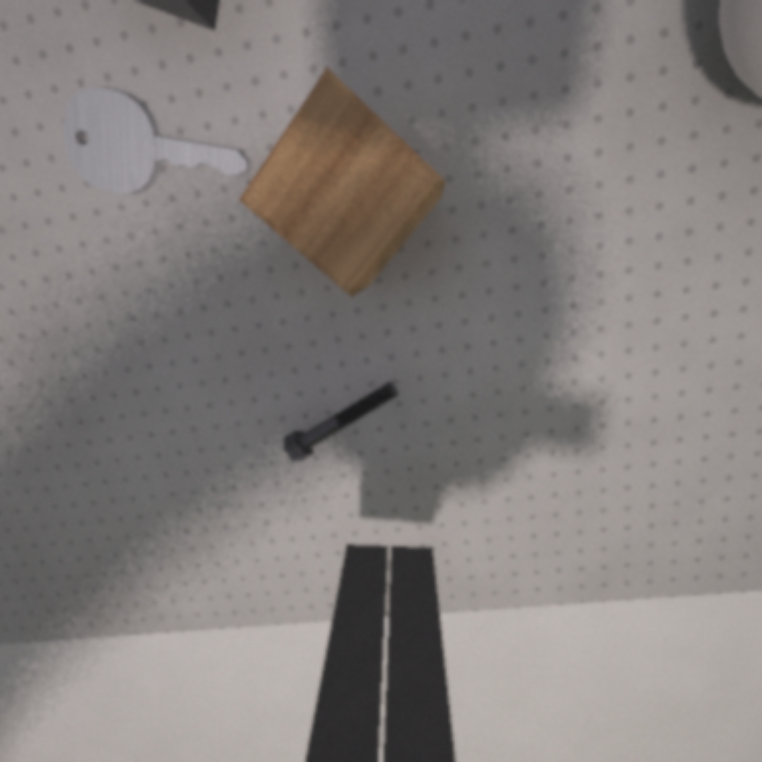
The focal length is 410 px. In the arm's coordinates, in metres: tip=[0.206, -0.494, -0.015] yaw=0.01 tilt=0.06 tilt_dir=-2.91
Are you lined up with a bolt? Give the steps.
Bolt: at (304, 441)
Where the gripper would land: (394, 518)
Offset right in the image ≈ -0.032 m
Offset up in the image ≈ 0.033 m
Image right, in the arm's axes = (cos(yaw), sin(yaw)) = (cos(0.01), sin(0.01)) = (1.000, 0.010)
Image up, in the arm's axes = (-sin(yaw), cos(yaw)) = (-0.010, 1.000)
Move = offset right × image right + offset up × image up = -0.032 × (1.000, 0.010) + 0.033 × (-0.010, 1.000) = (-0.032, 0.033) m
Goal = tip + move = (0.206, -0.494) + (-0.032, 0.033) = (0.174, -0.461) m
Length of the move = √((-0.032)² + 0.033²) = 0.046 m
Lined up (within 0.02 m)? 0.046 ≥ 0.02, so no
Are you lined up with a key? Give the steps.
Key: at (129, 143)
Where the gripper would land: (394, 518)
Offset right in the image ≈ -0.081 m
Offset up in the image ≈ 0.123 m
Image right, in the arm's axes = (cos(yaw), sin(yaw)) = (cos(0.01), sin(0.01)) = (1.000, 0.010)
Image up, in the arm's axes = (-sin(yaw), cos(yaw)) = (-0.010, 1.000)
Move = offset right × image right + offset up × image up = -0.081 × (1.000, 0.010) + 0.123 × (-0.010, 1.000) = (-0.082, 0.122) m
Goal = tip + move = (0.206, -0.494) + (-0.082, 0.122) = (0.124, -0.372) m
Length of the move = √((-0.082)² + 0.122²) = 0.147 m
Lined up (within 0.02 m)? 0.147 ≥ 0.02, so no
